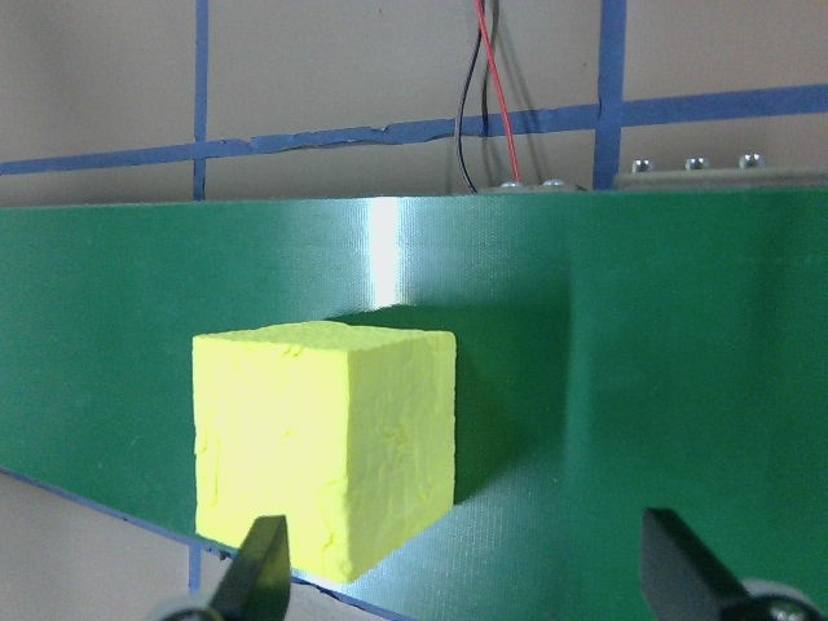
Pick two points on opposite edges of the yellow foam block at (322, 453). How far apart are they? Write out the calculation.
Physical span ≈ 8.3 cm
Endpoints: (194, 453), (454, 453)
Span in pixels = 454 - 194 = 260 px
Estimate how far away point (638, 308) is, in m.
0.17
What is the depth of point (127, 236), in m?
0.28
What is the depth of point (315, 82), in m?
0.31
